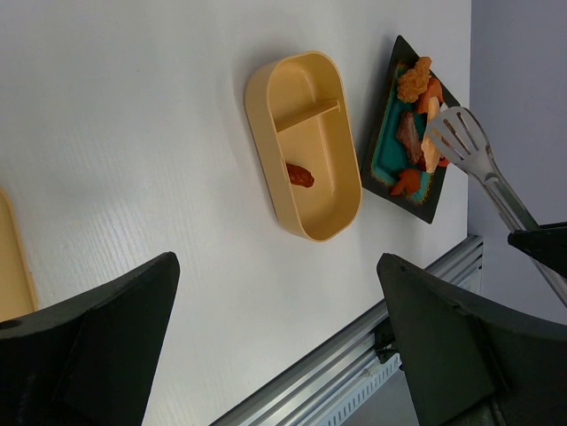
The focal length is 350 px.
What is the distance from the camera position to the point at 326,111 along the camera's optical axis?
1.183ft

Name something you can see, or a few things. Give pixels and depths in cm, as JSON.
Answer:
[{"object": "orange-tan lunch box", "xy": [301, 89], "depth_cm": 37.3}, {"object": "black tray", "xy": [387, 182], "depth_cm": 48.4}]

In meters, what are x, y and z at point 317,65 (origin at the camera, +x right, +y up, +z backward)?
(0.034, 0.155, -0.353)

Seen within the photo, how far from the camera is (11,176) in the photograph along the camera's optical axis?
22.7 centimetres

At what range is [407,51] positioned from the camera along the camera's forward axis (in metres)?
0.462

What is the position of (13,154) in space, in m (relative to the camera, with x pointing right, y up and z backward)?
(-0.180, 0.041, -0.227)

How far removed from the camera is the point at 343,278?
47.4 cm

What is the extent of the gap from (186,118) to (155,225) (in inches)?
3.79

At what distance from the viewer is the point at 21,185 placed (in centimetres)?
23.1

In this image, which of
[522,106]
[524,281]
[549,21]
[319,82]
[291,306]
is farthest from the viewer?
[524,281]

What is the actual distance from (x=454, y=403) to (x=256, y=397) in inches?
14.37

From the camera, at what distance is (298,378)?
44.3 cm

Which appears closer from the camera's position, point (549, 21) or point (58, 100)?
point (58, 100)

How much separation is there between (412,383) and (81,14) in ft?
0.974

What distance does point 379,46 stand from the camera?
45.1cm

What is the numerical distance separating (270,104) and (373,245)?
0.872ft

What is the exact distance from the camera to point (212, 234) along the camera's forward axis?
1.091 feet

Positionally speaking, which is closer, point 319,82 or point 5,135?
point 5,135
